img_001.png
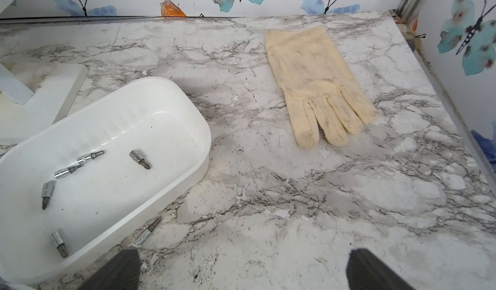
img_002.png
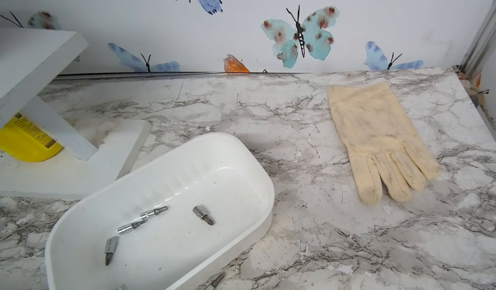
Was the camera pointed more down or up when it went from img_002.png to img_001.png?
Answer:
down
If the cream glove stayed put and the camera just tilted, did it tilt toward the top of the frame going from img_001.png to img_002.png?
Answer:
yes
